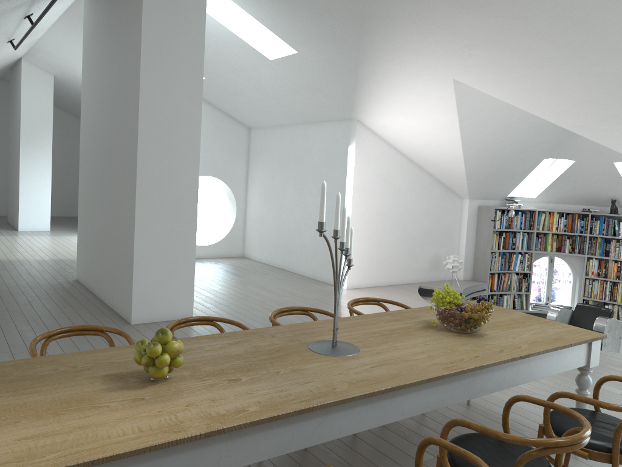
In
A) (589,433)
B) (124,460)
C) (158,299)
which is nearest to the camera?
(124,460)

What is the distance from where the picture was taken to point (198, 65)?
19.6ft

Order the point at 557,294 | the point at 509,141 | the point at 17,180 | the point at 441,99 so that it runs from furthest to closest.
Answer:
the point at 557,294
the point at 17,180
the point at 509,141
the point at 441,99

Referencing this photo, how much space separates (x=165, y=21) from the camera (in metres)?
5.70

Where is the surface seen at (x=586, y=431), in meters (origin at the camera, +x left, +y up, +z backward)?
(-1.10, -0.85, -2.15)

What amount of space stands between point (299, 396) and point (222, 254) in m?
8.80

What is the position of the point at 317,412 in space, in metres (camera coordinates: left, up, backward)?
(-0.03, -0.78, -2.14)

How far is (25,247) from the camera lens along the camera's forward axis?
35.0 ft

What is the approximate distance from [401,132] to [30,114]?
9601 millimetres

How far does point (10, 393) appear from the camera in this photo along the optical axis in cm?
203

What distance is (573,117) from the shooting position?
5735 mm

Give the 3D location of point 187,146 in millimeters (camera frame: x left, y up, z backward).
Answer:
(1371, 781, -5971)

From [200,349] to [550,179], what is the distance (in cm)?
856

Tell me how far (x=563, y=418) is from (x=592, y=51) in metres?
3.24

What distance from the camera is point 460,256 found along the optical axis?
981 centimetres

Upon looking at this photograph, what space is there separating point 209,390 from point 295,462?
1.29m

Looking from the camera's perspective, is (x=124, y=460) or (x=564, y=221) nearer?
(x=124, y=460)

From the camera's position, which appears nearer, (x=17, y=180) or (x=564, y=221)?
(x=564, y=221)

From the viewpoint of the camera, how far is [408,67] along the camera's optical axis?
610cm

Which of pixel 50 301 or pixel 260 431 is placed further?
pixel 50 301

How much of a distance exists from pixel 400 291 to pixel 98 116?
16.5 ft

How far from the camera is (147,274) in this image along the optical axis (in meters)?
5.84

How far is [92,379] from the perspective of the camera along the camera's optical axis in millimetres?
2209
